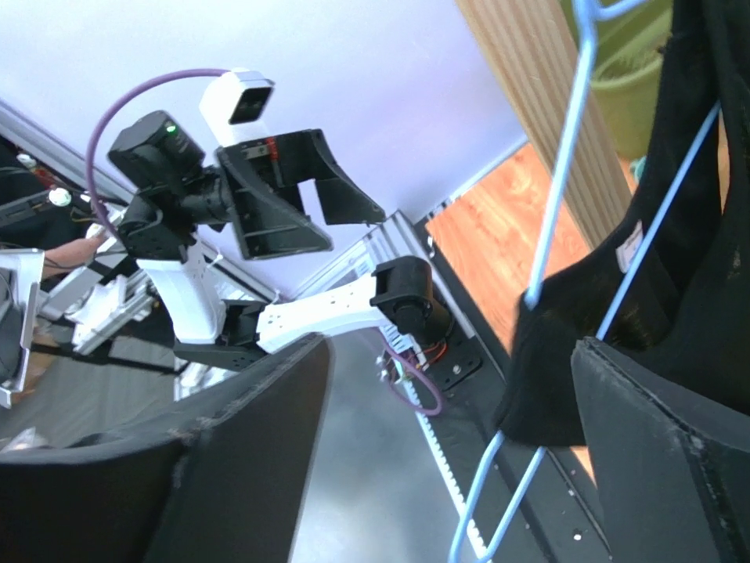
For the quickest grab of the fabric @ (727,322), should the gripper parked at the left or right edge of the picture be used? Return JSON.
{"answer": "right"}
If you cut the photo in half but wanted to keep the part of the fabric @ (727,322), which half would you throw away, left or right? Return JSON.
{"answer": "left"}
Measured horizontally, which side edge of the photo is a shorter distance from the wooden post @ (518,26): left or right? Return JSON.
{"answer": "right"}
